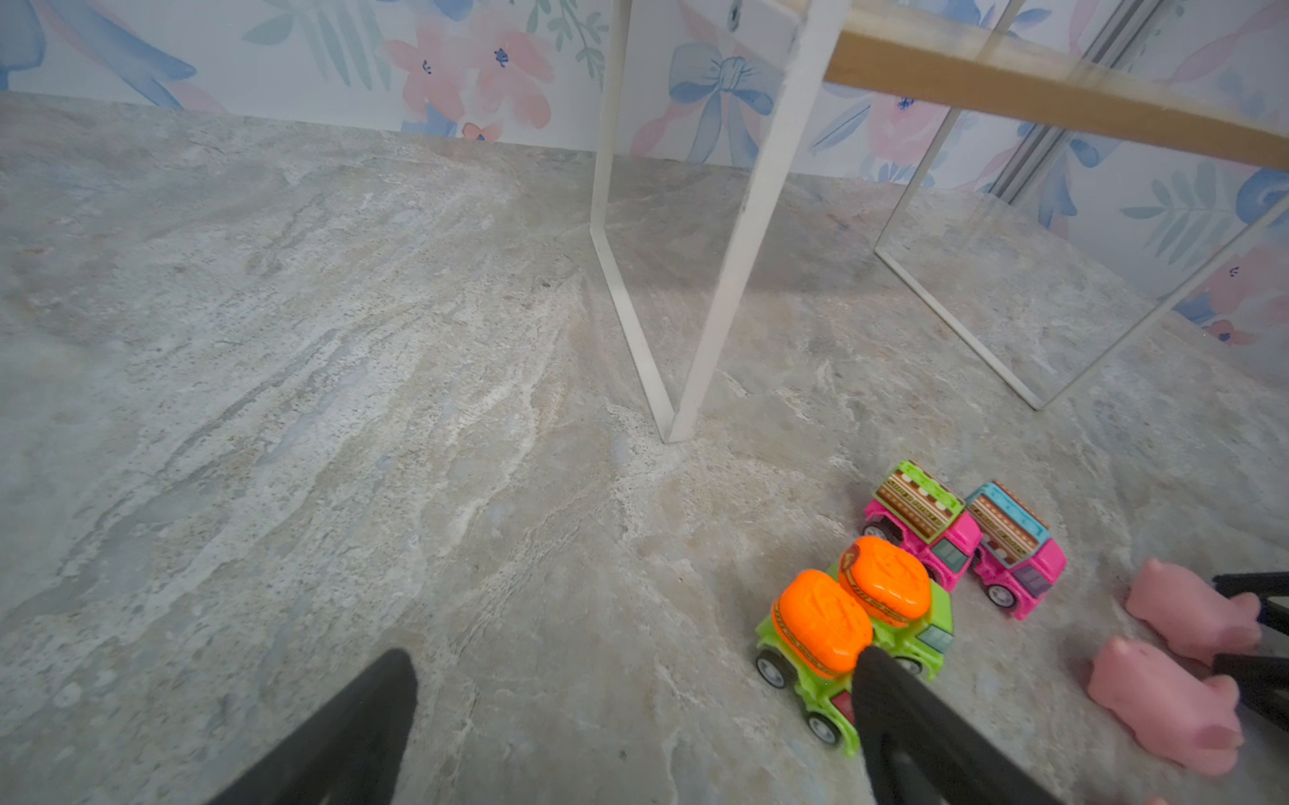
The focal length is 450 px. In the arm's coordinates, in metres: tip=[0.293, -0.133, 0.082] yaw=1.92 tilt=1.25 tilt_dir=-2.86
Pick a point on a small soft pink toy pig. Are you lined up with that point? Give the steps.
Small soft pink toy pig: pixel (1170, 605)
Going straight down, the gripper lands at: (591, 750)
Error right in the image ≈ 0.267 m
Error up in the image ≈ 0.054 m
Image right, in the arm's axes = (cos(yaw), sin(yaw)) = (cos(1.92), sin(1.92)) = (-0.342, 0.940)
Image up, in the arm's axes = (-sin(yaw), cos(yaw)) = (-0.940, -0.342)
Move = error right × image right + error up × image up = 0.267 × (-0.342, 0.940) + 0.054 × (-0.940, -0.342) = (-0.142, 0.233) m
Goal = tip + move = (0.293, -0.133) + (-0.142, 0.233) = (0.151, 0.100) m
Length of the move = √((-0.142)² + 0.233²) = 0.273 m
Lined up (within 0.02 m)? 0.273 ≥ 0.02, so no
